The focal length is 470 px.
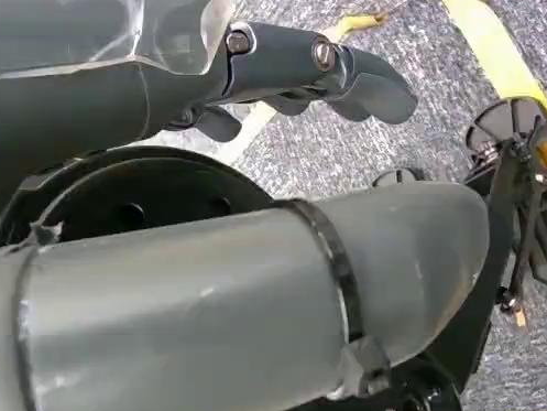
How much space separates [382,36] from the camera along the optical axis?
2.286 feet

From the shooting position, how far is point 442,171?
0.64 metres

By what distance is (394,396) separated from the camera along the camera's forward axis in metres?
0.23

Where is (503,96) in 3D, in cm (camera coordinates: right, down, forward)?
(27.8, -13.2, 55.9)

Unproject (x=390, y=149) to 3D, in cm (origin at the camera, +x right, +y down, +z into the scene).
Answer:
(17.8, -8.5, 71.3)

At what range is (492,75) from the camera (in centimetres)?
56.7

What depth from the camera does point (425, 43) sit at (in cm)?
63.9

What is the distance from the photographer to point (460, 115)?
0.61 m

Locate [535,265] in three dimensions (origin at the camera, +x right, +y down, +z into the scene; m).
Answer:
(0.309, 0.070, 0.534)

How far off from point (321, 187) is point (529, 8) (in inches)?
16.85

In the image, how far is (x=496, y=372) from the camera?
2.004 feet

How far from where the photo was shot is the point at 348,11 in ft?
2.44

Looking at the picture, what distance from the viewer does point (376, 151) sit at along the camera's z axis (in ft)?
2.42
